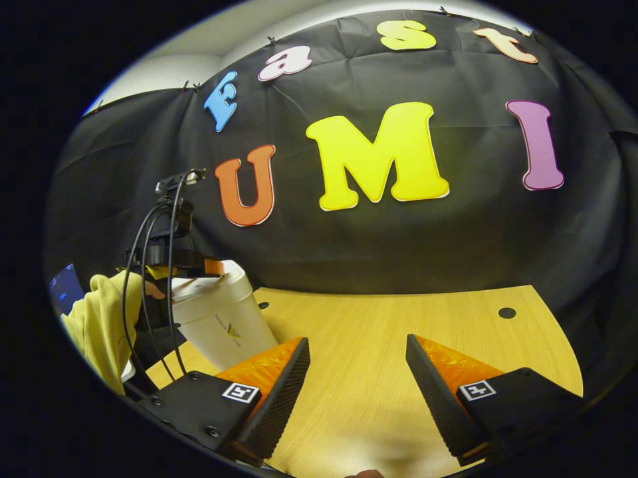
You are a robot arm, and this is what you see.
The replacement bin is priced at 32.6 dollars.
Please tell me the depth of the point located at [384, 325] as seen from the camera. Give it in cm. Round it. Format: JSON
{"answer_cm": 52}

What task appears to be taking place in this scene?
A person in yellow appears to be handling a device beside the white bin.

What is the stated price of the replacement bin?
32.6 dollars

is the point located at [224, 325] closer than 20 cm to the camera
Format: JSON
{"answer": false}

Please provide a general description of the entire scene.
A wide-angle view shows a light wooden table in front of a black cloth backdrop decorated with large colourful letters. A white bin stands on the left near a person in yellow clothing and a device with black cables. Two black and orange gripper fingers extend into view from the bottom.

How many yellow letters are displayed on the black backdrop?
Two letters

Estimate how far the spot at pixel [348, 153] lies from the point located at [224, 325] in the physical scene. Give it in cm. Round it. Format: JSON
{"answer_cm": 56}

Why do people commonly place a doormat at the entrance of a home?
A doormat allows people to wipe dirt and moisture from their shoes before entering.

